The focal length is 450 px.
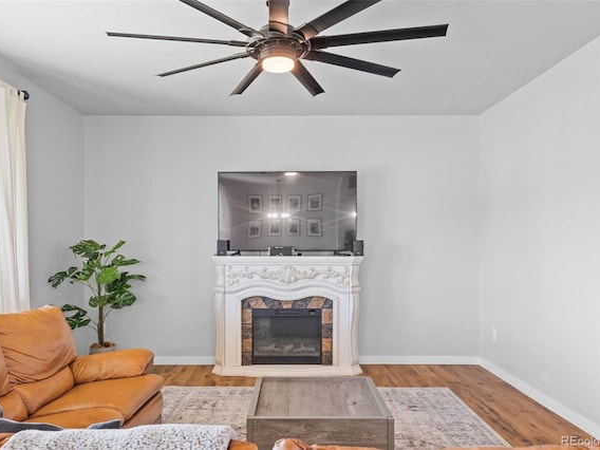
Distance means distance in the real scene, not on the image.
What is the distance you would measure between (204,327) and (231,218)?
1275mm

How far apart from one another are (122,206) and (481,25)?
12.9ft

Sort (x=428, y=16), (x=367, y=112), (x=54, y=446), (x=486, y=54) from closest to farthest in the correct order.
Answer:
(x=54, y=446)
(x=428, y=16)
(x=486, y=54)
(x=367, y=112)

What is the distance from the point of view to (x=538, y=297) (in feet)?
12.7

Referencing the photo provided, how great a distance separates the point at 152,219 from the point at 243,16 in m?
2.85

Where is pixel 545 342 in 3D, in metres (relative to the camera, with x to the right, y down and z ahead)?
(2.04, 0.98, 3.77)

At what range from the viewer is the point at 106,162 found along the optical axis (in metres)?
4.99

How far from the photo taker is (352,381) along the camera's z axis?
3089 mm

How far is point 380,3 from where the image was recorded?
2623 millimetres

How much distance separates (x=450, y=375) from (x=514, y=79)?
2890 millimetres

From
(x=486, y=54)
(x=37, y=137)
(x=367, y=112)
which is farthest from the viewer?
(x=367, y=112)

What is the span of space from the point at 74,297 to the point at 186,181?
1718mm

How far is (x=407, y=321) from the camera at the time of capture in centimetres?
502

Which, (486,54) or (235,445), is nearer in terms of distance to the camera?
(235,445)

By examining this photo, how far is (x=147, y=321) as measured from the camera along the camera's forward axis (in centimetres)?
496

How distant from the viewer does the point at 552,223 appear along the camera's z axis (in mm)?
3669

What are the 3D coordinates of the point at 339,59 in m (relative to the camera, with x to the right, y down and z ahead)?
(0.22, -0.91, 2.46)

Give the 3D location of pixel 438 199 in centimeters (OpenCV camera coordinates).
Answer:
(156, -29, 506)

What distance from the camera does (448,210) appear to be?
5.06 meters

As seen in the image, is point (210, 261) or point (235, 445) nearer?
point (235, 445)

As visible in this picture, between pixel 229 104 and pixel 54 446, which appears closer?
pixel 54 446

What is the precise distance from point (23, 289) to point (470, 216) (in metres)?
4.41

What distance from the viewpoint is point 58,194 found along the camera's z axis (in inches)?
173
